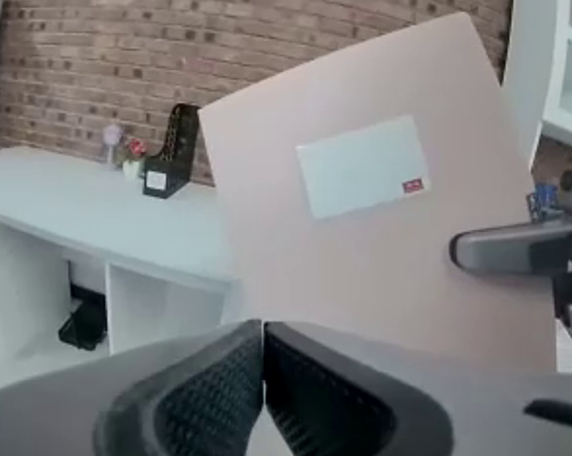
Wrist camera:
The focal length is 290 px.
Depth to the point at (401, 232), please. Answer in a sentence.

Relative to the camera, the point at (401, 232) sits at a depth of 20.9 cm.

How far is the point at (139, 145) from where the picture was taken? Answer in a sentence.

The camera sees the point at (139, 145) at a depth of 98.8 cm.

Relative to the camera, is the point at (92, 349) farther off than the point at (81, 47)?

yes

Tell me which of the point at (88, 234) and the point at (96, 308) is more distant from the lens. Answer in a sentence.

Between the point at (88, 234) and the point at (96, 308), the object deeper in the scene is the point at (96, 308).

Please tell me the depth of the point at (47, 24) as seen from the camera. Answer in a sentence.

The camera sees the point at (47, 24) at a depth of 85.9 cm.

